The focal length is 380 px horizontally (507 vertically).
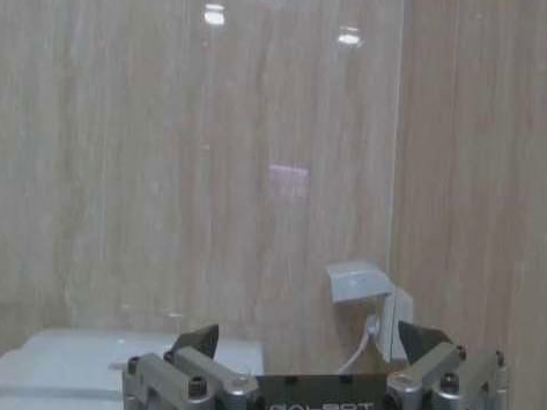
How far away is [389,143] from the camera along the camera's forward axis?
77.6 centimetres

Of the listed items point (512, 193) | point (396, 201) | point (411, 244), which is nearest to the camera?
point (512, 193)

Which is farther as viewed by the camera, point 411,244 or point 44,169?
point 44,169

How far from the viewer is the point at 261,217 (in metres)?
0.765

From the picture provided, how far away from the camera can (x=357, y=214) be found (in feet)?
2.520

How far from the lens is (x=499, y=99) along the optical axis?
1.416 feet

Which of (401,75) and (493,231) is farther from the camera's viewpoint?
(401,75)

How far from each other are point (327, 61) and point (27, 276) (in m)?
0.677

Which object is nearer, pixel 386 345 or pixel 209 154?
pixel 386 345

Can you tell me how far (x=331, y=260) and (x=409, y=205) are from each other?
0.179m

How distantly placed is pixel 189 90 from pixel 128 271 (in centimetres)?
29.5

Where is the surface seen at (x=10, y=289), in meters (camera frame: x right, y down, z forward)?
(-0.508, 0.124, 0.759)

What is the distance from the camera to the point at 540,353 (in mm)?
332

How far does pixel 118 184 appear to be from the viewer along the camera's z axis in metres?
0.764

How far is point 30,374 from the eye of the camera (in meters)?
0.519

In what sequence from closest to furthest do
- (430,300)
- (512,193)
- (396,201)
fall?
(512,193) → (430,300) → (396,201)

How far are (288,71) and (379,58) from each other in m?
0.194

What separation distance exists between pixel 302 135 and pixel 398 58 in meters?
0.241

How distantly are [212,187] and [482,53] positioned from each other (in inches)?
19.78

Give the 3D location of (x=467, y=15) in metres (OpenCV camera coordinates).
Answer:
(0.278, -0.203, 0.526)

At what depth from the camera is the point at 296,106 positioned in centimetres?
77.3

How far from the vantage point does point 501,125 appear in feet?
1.394

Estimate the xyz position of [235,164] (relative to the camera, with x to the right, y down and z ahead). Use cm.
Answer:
(-7.4, -6.0, 76.7)
